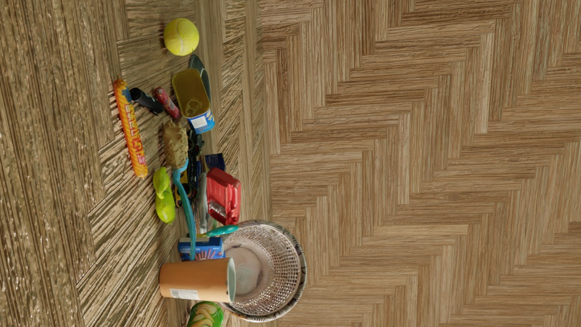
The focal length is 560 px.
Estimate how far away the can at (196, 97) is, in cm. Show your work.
Edge pixels: (182, 70), (203, 133)
Actual span ≈ 12.8 cm
Apparent span = √((203 − 182)² + (133 − 70)²) = 66 px
Depth = focal length × actual span / apparent span = 560 × 12.8 / 66 = 108.6 cm
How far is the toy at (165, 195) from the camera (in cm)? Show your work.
Edge pixels: (161, 166), (167, 223)
Actual span ≈ 9.5 cm
Apparent span = √((167 − 161)² + (223 − 166)²) = 57 px
Depth = focal length × actual span / apparent span = 560 × 9.5 / 57 = 93.3 cm
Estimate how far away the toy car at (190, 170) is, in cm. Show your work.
Edge pixels: (193, 130), (177, 208)
Actual span ≈ 15.3 cm
Apparent span = √((193 − 177)² + (208 − 130)²) = 80 px
Depth = focal length × actual span / apparent span = 560 × 15.3 / 80 = 107.1 cm
